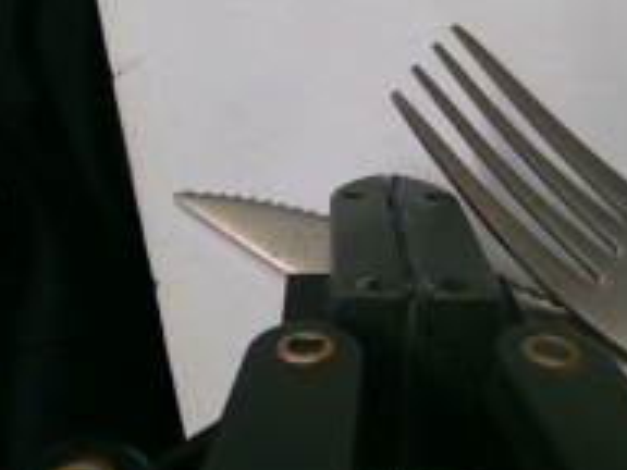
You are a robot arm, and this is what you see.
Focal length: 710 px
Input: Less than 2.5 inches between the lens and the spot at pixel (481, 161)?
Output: no
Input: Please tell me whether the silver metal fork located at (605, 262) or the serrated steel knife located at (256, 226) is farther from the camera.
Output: I think the serrated steel knife.
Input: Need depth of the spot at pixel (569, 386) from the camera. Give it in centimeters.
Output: Close to 6.2 centimeters.
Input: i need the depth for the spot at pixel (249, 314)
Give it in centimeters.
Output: Depth: 12.0 centimeters.
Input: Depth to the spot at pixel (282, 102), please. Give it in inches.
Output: The depth is 5.3 inches.
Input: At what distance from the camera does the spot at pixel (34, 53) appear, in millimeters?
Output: I'd estimate 248 millimeters.
